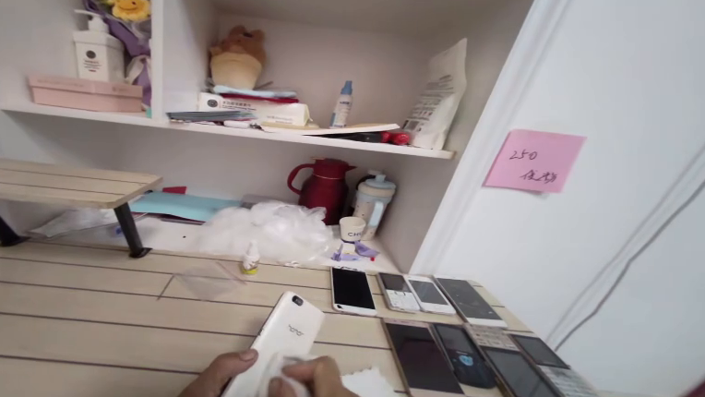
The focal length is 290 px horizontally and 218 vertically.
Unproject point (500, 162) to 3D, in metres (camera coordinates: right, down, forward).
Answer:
(0.257, -0.090, 0.599)

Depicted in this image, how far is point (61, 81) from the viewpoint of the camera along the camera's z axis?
0.421 m

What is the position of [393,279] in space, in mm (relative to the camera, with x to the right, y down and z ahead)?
(77, 220, 647)

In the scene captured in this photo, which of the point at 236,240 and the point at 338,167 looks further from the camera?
the point at 338,167

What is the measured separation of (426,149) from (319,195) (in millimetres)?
360

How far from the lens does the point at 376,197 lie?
79.3 cm

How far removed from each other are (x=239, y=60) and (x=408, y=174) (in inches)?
21.73

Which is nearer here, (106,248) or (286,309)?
(286,309)

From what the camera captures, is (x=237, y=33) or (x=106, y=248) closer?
(x=106, y=248)

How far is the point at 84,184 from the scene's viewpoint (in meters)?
0.350

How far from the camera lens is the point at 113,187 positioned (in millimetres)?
362

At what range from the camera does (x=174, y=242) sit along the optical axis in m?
0.613

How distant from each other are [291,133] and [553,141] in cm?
46.4

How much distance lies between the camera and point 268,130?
0.517 metres

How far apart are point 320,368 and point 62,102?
2.377 feet

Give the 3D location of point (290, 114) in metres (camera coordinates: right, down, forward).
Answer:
(-0.149, -0.268, 0.672)

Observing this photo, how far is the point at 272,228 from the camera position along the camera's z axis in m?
0.674

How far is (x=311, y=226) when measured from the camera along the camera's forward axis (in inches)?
28.18

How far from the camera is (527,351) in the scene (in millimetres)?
515

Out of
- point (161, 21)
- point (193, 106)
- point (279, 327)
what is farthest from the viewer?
point (193, 106)

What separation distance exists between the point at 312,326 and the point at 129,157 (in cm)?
85.6

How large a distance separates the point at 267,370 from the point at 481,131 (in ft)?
1.794

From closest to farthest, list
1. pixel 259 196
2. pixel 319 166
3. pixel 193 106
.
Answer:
pixel 193 106
pixel 319 166
pixel 259 196
